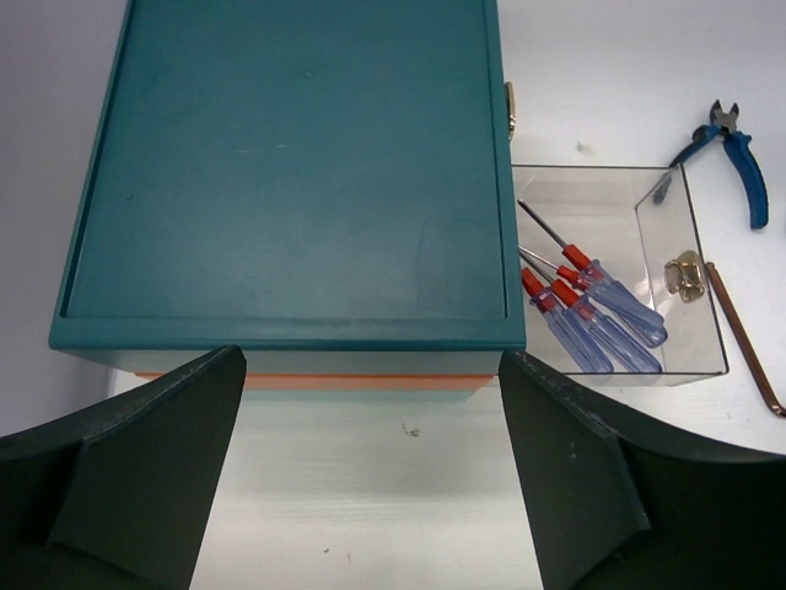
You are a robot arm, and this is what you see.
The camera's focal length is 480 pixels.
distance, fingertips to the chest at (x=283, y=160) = 0.146 metres
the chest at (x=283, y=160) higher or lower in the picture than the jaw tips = higher
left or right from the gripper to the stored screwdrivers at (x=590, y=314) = right
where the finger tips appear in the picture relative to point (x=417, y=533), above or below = above
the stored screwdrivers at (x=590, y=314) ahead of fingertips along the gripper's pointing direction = 0.143 metres
